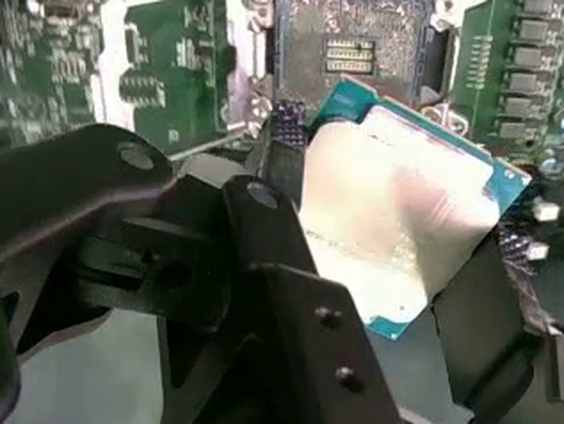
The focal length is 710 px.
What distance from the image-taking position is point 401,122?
0.448 ft

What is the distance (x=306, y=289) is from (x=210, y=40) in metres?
0.213

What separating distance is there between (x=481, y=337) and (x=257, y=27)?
0.176 meters

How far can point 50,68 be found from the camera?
29.6 cm

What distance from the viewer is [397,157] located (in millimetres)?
139

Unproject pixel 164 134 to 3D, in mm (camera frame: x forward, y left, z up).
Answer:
(307, 49, 33)

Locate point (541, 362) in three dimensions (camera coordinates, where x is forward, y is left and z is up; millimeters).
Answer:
(114, -43, -25)

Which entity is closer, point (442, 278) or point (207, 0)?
point (442, 278)

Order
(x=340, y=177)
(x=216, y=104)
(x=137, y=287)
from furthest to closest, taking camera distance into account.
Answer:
(x=216, y=104), (x=340, y=177), (x=137, y=287)

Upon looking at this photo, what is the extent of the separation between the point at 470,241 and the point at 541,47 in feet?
0.511

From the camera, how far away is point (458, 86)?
0.285m

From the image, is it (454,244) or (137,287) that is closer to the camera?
(137,287)

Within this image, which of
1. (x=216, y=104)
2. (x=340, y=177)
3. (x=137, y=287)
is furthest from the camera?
(x=216, y=104)

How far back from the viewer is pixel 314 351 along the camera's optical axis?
7.8 cm

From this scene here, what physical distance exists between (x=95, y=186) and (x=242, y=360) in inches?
1.19

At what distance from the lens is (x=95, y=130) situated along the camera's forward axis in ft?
0.348

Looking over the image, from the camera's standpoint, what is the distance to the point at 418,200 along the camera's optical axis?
0.470 feet

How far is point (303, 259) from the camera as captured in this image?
0.322ft

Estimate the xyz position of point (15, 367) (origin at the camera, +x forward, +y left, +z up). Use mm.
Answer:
(66, 25, -14)

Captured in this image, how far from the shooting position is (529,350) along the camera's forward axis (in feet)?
0.395

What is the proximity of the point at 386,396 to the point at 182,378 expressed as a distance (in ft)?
0.129

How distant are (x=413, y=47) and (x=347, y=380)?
0.219m

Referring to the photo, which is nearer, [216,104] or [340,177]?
[340,177]
